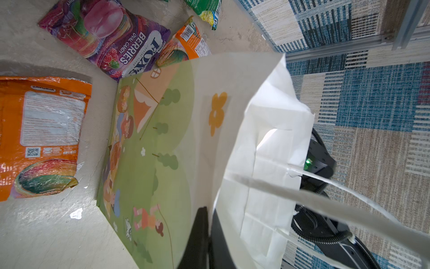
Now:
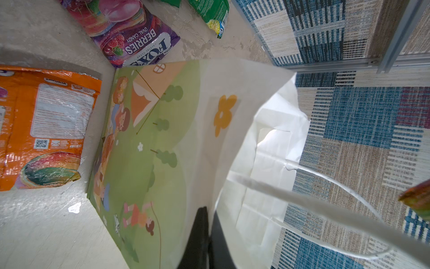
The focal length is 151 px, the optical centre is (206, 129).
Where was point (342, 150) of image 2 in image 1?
[357, 137]
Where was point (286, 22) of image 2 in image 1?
[286, 6]
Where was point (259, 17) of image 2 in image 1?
[257, 4]
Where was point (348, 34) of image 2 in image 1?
[356, 10]
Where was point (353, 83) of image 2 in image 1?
[365, 64]
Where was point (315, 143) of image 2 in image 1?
[326, 131]
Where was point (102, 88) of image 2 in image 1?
[93, 92]
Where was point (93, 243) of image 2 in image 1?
[98, 248]
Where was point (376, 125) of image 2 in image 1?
[394, 107]
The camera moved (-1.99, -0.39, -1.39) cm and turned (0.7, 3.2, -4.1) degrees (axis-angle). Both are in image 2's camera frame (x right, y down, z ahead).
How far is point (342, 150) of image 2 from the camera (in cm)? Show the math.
Same point in image 1: (357, 137)
Lens distortion: small
Corrected for the turn = (357, 137) rotated by (-0.7, -3.2, 4.1) degrees = (340, 148)
Parallax in x = 340 − 342 = -2 px, too small to triangulate
Estimated depth ≈ 61.7 cm
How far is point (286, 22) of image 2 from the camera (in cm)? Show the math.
Same point in image 1: (286, 6)
Lens distortion: small, but non-square pixels can throw off triangulation
Estimated depth ≈ 53.0 cm
